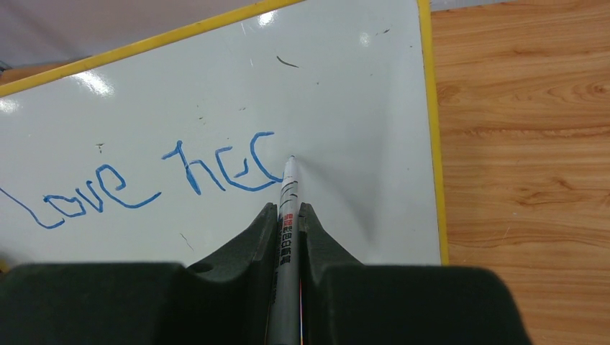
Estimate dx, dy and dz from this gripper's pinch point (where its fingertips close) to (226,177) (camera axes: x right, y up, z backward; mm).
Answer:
(-44, 15, -58)

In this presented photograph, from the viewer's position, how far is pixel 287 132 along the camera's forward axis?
192 millimetres

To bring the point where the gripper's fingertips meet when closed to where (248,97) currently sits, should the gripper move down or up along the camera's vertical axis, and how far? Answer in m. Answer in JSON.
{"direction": "up", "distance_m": 0.063}

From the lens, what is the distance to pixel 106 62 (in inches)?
6.87

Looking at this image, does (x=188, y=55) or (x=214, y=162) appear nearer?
(x=188, y=55)

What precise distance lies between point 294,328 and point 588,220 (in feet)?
1.136

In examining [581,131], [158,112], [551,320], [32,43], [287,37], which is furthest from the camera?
[32,43]

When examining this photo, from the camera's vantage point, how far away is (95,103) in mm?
186

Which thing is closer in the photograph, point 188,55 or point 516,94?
point 188,55

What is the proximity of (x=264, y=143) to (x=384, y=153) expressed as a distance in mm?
77

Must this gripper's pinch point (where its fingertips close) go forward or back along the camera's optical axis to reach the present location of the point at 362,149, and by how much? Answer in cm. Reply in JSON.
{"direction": "forward", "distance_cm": 4.7}

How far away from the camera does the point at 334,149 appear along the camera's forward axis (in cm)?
19.6

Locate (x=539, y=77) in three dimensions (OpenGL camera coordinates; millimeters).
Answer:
(278, 108, -358)

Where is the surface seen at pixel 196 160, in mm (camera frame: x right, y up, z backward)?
(-69, 7, -203)

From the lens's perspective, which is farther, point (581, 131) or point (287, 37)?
point (581, 131)

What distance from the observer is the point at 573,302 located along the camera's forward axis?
0.888 feet

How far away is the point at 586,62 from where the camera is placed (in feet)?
1.153

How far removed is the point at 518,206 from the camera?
1.023 feet

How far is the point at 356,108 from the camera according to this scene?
7.25 inches

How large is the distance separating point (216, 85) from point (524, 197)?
31.7cm

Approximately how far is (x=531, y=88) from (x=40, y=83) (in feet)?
1.504

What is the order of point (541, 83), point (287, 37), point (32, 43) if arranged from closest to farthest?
point (287, 37) → point (541, 83) → point (32, 43)

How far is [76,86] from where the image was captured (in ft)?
0.594

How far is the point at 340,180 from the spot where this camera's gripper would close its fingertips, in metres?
0.066

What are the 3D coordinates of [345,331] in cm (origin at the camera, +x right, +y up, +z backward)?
(0.4, -1.6, -3.0)

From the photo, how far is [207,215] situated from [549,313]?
0.307 m

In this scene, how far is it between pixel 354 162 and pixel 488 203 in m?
0.203
